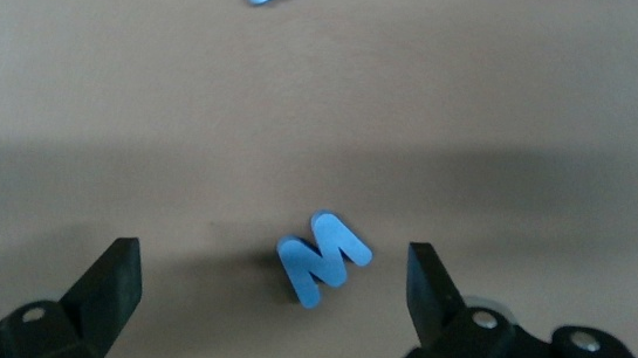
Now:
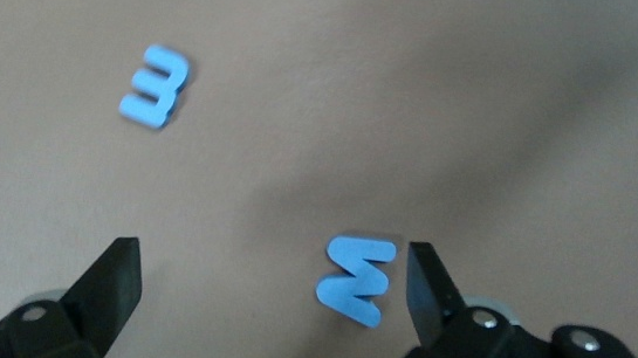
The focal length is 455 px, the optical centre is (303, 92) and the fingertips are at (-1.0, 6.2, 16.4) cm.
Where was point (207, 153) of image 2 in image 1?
[274, 59]
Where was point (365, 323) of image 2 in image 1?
[301, 299]
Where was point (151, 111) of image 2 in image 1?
out of view
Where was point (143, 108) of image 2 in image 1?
out of view
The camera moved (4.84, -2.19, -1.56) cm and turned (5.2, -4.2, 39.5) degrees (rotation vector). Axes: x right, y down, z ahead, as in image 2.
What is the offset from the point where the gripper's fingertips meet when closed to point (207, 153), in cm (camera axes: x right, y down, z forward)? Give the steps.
In image 1: (274, 59)
Lens distortion: small
Corrected for the turn = (274, 59) rotated by (-5.2, 4.2, -39.5) degrees = (304, 112)
Shift in x = 304 - 207 = 97 px
Pixels from centre = 304 - 303 = 1 px
Depth = (focal length * move right - pixels from centre * move ahead) / shift = (455 * 4.84 - 1 * (-1.56)) / 97 = (2202.2 - (-1.56)) / 97 = 2203.76 / 97 = 22.7 cm
Right of the camera = (x - centre x) * depth / focal length = (207 - 303) * 22.7 / 455 = -4.8 cm
Down from the camera = (y - centre y) * depth / focal length = (153 - 92) * 22.7 / 455 = 3.0 cm
Offset = (right, down, depth) - fingertips = (-4.8, 3.0, 22.7) - (-1.0, 6.2, 16.4) = (-3.8, -3.2, 6.3) cm
Would the fingertips close on that exact spot? no
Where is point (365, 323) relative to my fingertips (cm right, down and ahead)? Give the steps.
In image 1: (301, 299)
Lens distortion: small
Corrected for the turn = (301, 299) rotated by (-5.2, 4.2, -39.5) degrees = (487, 290)
Shift in x = 487 - 365 = 122 px
Pixels from centre = 487 - 303 = 184 px
Depth = (focal length * move right - pixels from centre * move ahead) / shift = (455 * 4.84 - 184 * (-1.56)) / 122 = (2202.2 - (-287.04)) / 122 = 2489.24 / 122 = 20.4 cm
Right of the camera = (x - centre x) * depth / focal length = (365 - 303) * 20.4 / 455 = 2.8 cm
Down from the camera = (y - centre y) * depth / focal length = (323 - 92) * 20.4 / 455 = 10.4 cm
Offset = (right, down, depth) - fingertips = (2.8, 10.4, 20.4) - (-1.0, 6.2, 16.4) = (3.8, 4.2, 4.0) cm
Would the fingertips close on that exact spot? no
